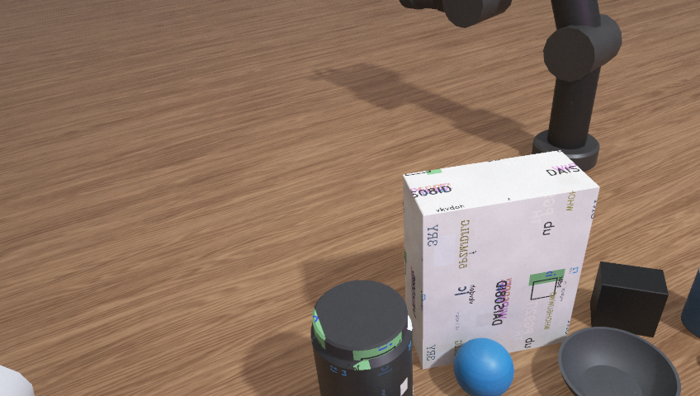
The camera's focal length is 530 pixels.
Operator: Tell me how far into the scene the jar at pixel column 362, row 341 sits, measured from the camera. Give it in cm.
Robot: It's about 40.3 cm away.
Operator: Need to know if the spot at pixel column 7, row 374 is further from the camera than the ball at pixel column 484, row 368.
Robot: No.
Operator: How far is the box at pixel column 628, row 298 from where the picture was taken in cm?
Robot: 54.1 cm from the camera.
